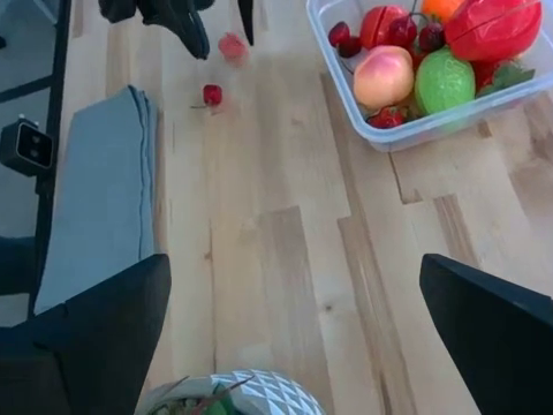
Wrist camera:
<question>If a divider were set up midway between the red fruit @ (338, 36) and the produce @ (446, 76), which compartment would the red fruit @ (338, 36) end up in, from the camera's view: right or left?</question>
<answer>left</answer>
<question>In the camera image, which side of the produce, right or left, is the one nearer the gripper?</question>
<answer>left</answer>
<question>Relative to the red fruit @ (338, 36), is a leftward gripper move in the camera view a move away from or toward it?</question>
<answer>away from</answer>
